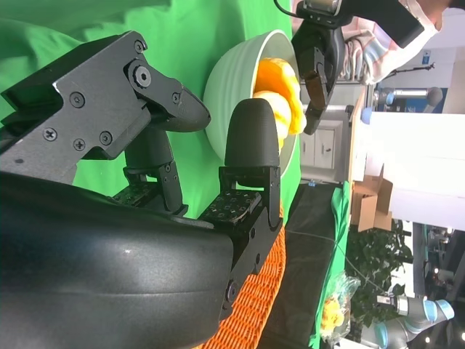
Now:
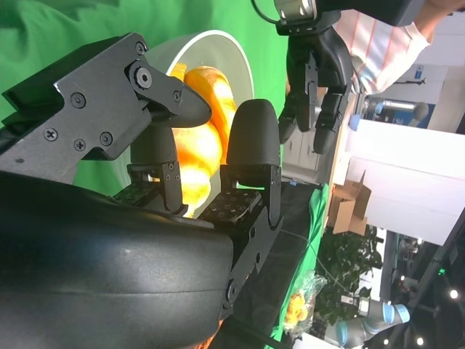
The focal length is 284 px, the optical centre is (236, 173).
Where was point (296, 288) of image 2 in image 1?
[328, 292]
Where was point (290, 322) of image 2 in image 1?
[326, 329]
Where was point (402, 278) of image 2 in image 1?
[436, 270]
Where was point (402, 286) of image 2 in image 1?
[436, 280]
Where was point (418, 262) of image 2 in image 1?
[450, 252]
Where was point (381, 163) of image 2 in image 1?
[399, 154]
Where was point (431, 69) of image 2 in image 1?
[440, 52]
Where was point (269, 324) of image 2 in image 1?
[305, 333]
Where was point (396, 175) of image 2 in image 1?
[416, 165]
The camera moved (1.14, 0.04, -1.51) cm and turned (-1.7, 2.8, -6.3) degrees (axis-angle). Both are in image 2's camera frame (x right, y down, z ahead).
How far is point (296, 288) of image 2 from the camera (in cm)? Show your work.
Match in image 1: (328, 292)
Lens distortion: small
Without the rotation = (328, 292) rotated by (1.7, -2.8, 6.3) degrees = (299, 289)
Parallax in x = 299 − 296 = 3 px, too small to triangulate
Depth by eye ≈ 108.7 cm
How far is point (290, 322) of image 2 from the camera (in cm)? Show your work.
Match in image 1: (326, 329)
Lens distortion: small
Without the rotation = (326, 329) rotated by (1.7, -2.8, 6.3) degrees = (293, 324)
Parallax in x = 293 − 290 = 3 px, too small to triangulate
Depth by eye ≈ 102.1 cm
